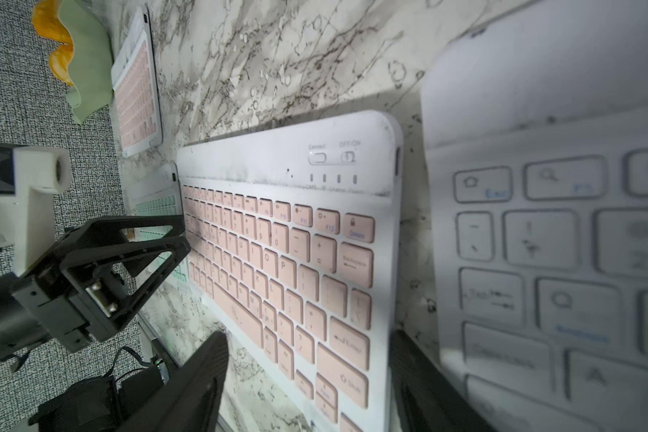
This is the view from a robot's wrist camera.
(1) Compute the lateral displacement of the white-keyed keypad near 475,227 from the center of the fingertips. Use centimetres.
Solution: 5.3 right
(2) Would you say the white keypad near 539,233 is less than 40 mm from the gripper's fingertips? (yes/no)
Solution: no
